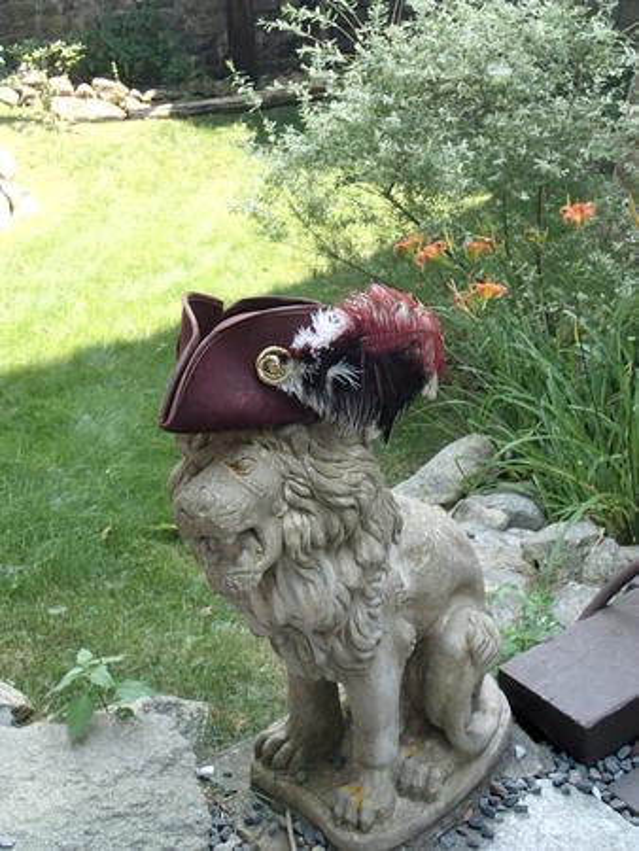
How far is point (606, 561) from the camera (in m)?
2.175
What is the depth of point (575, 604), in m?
2.025
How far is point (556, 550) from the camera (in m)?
2.165
